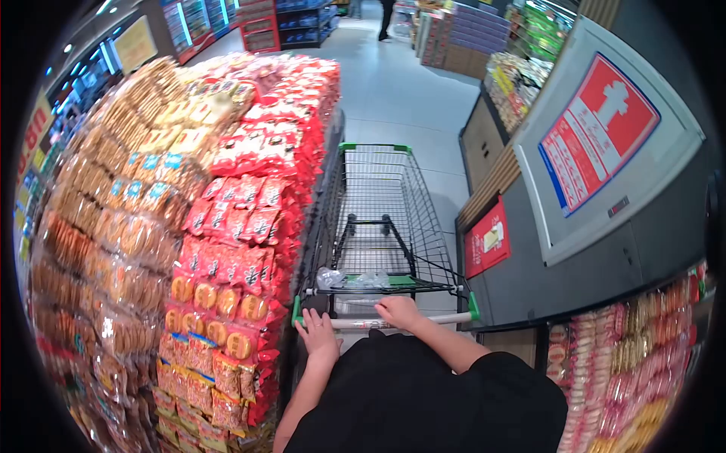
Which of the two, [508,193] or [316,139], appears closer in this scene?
[316,139]

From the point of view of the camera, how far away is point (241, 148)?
0.543m

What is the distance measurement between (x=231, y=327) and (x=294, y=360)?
1.415ft

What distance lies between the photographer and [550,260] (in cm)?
64.6

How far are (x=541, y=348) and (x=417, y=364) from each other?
29.59 inches

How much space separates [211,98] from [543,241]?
1.242 m

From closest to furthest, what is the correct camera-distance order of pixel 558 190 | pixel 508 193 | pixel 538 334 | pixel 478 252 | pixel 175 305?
pixel 175 305
pixel 558 190
pixel 538 334
pixel 508 193
pixel 478 252

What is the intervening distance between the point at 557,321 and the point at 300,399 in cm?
102.6

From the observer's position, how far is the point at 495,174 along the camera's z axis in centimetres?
114.6

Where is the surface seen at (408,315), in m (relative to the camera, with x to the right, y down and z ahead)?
(0.097, 0.223, 0.534)

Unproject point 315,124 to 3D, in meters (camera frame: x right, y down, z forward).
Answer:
(-0.180, -0.333, 0.707)

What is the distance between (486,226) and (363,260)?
0.776m

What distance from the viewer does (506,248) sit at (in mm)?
1024

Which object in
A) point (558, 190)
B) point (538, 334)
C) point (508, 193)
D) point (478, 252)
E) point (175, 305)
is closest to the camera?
point (175, 305)

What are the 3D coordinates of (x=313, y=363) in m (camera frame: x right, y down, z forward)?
(-0.126, 0.318, 0.448)

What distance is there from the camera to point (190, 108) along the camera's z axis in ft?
1.541

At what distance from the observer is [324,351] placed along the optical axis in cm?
47.8

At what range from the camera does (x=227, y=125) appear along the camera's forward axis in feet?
1.861

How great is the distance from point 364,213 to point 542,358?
4.494 feet

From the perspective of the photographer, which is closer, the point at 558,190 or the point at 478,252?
the point at 558,190

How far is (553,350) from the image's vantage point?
0.660 m

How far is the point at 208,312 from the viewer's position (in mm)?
382
